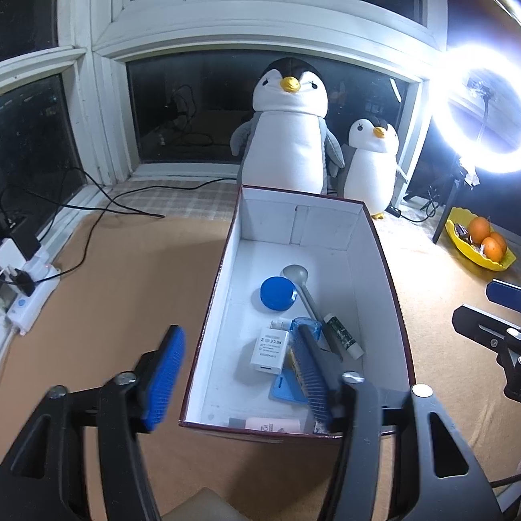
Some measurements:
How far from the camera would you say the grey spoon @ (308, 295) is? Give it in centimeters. 32.6 centimeters, roughly.
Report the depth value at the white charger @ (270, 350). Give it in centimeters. About 25.3 centimeters from the camera.
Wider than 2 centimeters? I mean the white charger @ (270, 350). yes
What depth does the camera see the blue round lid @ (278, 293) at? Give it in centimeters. The depth is 31.6 centimeters.
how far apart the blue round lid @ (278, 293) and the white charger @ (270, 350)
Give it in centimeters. Somewhere around 8.5 centimeters.
